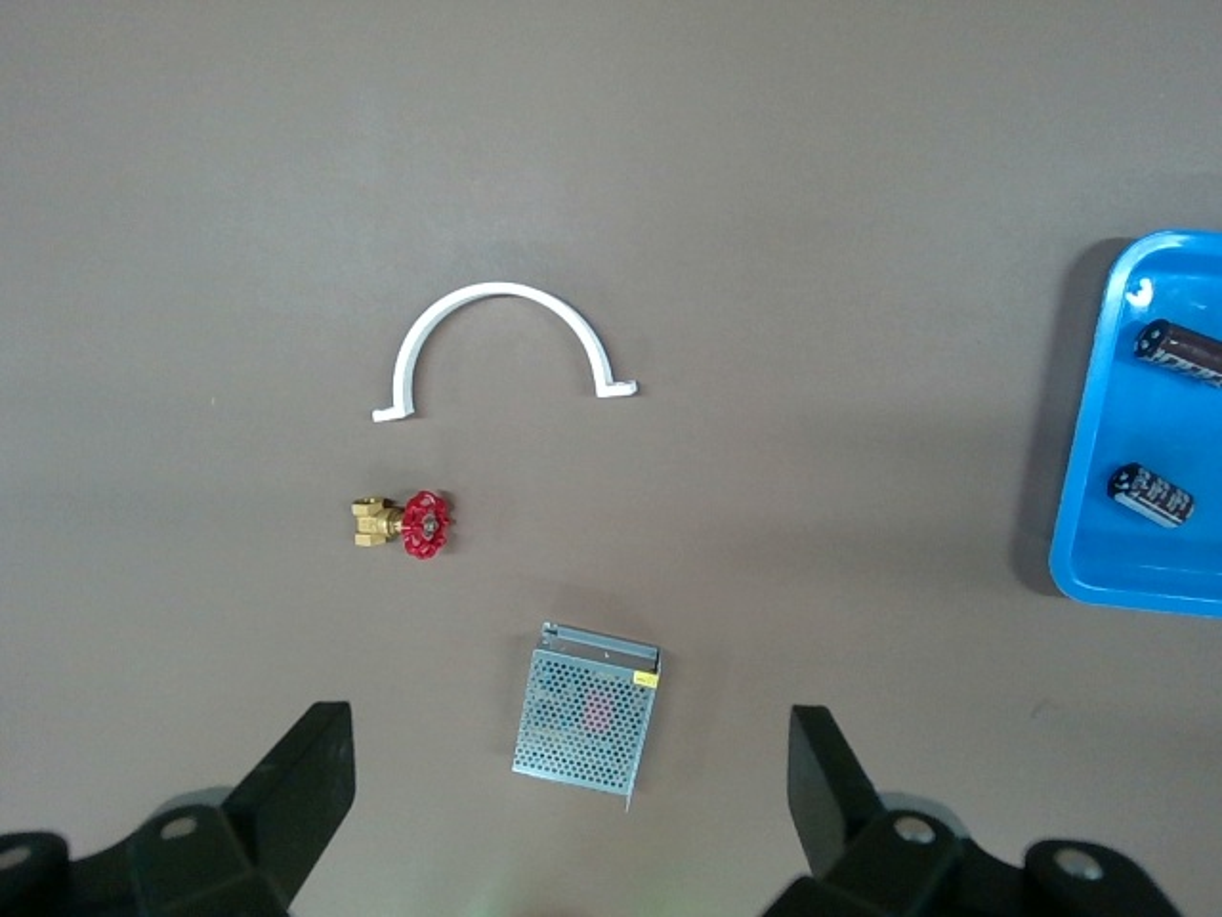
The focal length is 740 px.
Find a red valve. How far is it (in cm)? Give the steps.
Pixel: (426, 514)
Endpoints: (425, 491), (425, 558)
Span in pixels = 558 - 491 = 67 px
Physical span ≈ 5.1 cm
Depth = focal length × physical span / span in pixels = 740 × 5.1 / 67 = 56.3 cm
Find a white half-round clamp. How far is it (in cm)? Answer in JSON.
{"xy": [482, 291], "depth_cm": 54.1}
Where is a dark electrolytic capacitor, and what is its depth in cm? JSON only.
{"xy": [1135, 486], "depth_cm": 51.6}
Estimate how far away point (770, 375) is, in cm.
55.3
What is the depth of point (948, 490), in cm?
55.8
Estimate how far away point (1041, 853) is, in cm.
9.9
